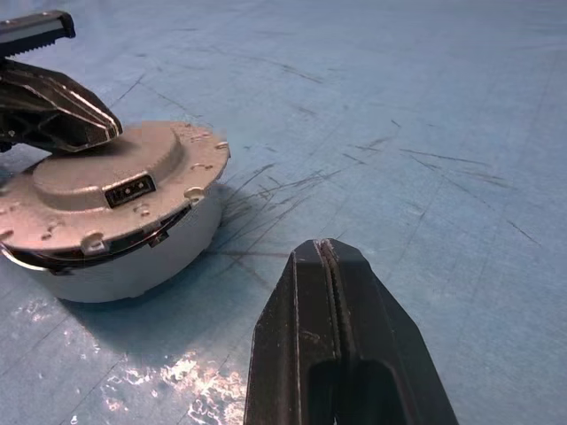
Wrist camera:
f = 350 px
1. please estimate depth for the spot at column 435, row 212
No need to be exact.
17 cm
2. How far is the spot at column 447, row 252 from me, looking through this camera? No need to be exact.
15 cm
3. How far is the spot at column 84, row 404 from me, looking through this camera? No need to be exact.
13 cm
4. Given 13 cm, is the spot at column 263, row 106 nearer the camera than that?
no
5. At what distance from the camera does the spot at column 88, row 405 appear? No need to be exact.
13 cm
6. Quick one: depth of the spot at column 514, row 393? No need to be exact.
12 cm
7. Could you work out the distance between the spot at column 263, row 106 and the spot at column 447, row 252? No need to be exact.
16 cm
